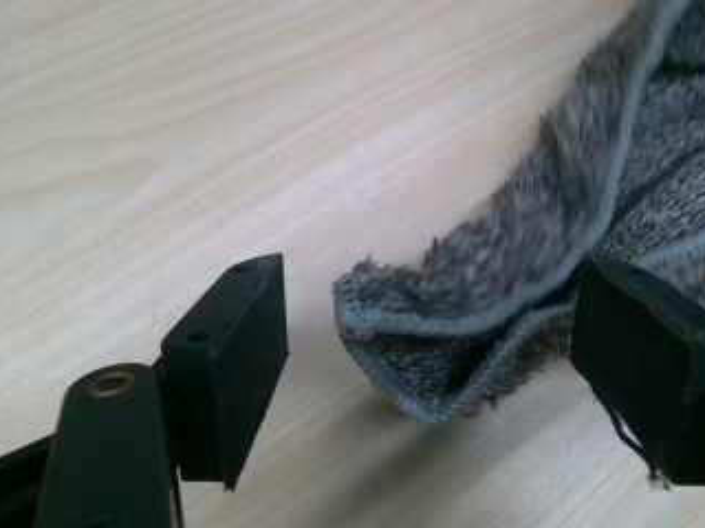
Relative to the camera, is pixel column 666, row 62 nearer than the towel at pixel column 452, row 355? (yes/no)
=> no
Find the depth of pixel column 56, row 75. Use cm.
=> ~18.3 cm
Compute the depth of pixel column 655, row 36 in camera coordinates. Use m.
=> ~0.152 m
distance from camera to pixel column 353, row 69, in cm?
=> ~18.7 cm
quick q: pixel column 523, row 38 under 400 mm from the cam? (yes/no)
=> yes
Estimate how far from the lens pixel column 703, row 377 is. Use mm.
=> ~63 mm
